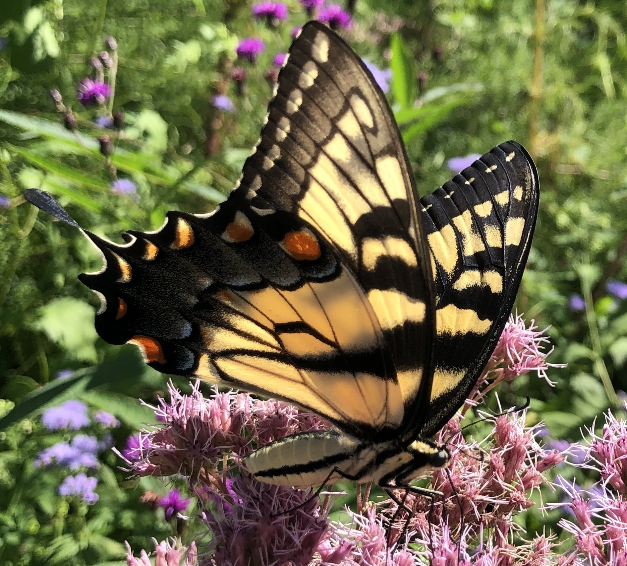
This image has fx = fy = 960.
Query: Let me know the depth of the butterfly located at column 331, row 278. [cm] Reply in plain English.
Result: Along the camera's viewing axis, the butterfly located at column 331, row 278 is 12.6 cm out.
